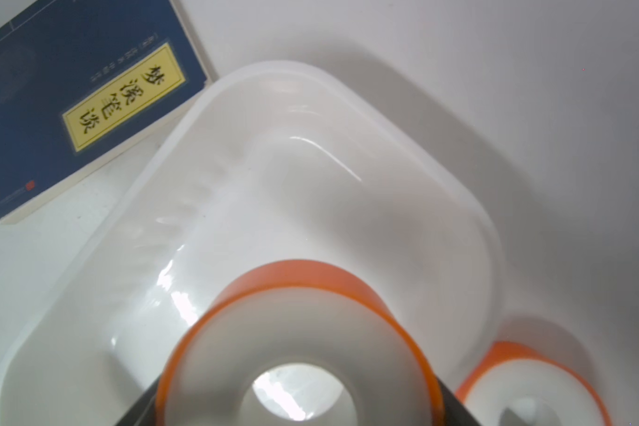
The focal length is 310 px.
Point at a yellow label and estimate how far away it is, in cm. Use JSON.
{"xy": [124, 98], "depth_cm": 21.9}
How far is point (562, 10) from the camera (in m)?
0.190
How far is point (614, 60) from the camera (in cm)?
18.5
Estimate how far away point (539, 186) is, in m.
0.187
